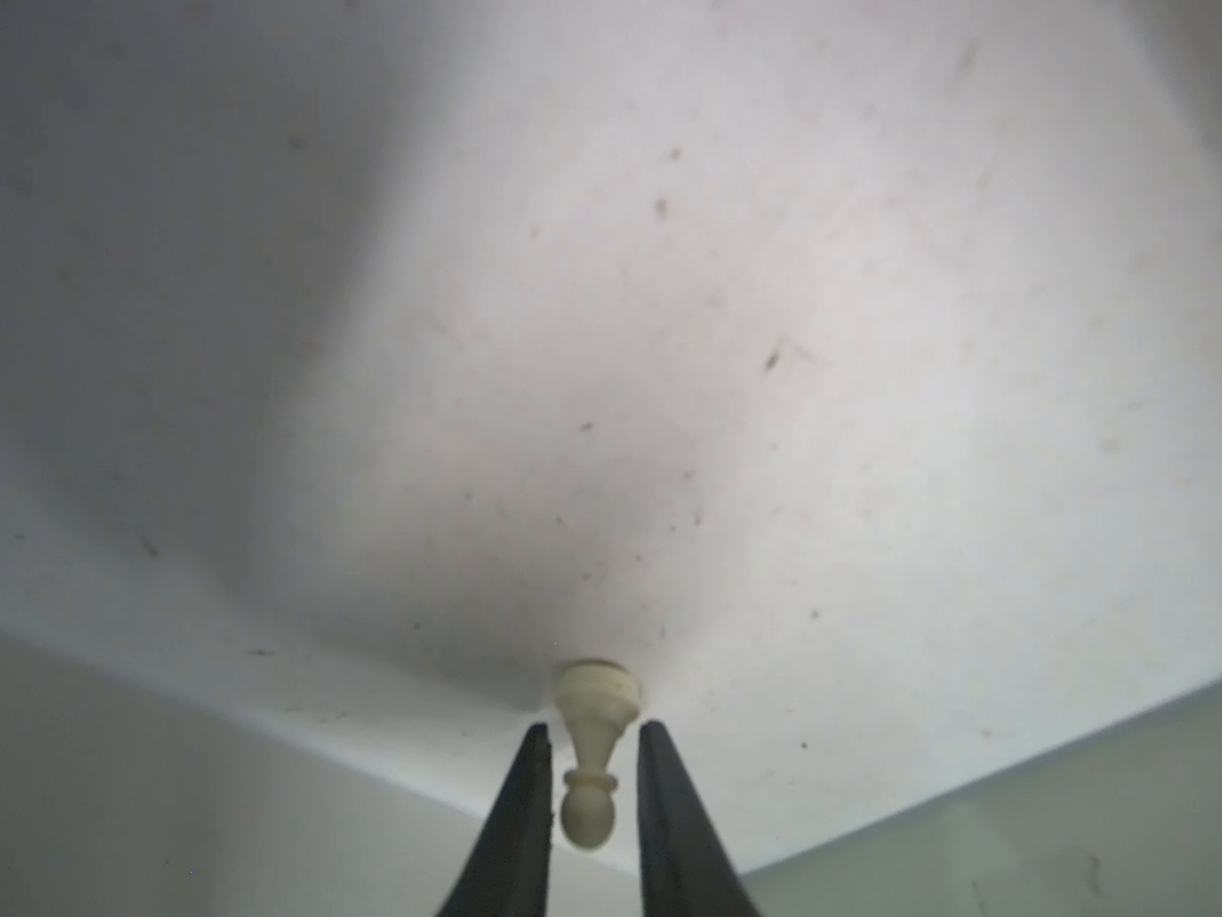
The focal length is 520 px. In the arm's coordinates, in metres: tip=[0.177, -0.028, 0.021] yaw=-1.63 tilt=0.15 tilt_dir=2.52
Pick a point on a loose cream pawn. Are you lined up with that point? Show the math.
Loose cream pawn: at (586, 763)
Spot straight below the gripper: (588, 757)
Error right in the image ≈ 0.000 m
Error up in the image ≈ 0.006 m
Image right, in the arm's axes = (cos(yaw), sin(yaw)) = (cos(-1.63), sin(-1.63)) = (-0.059, -0.998)
Image up, in the arm's axes = (-sin(yaw), cos(yaw)) = (0.998, -0.059)
Move = error right × image right + error up × image up = 0.000 × (-0.059, -0.998) + 0.006 × (0.998, -0.059) = (0.006, 0.000) m
New position = tip + move = (0.177, -0.028) + (0.006, 0.000) = (0.183, -0.028) m
Distance to move = √(0.006² + 0.000²) = 0.006 m
Lined up (within 0.02 m)? 0.006 < 0.02, so yes
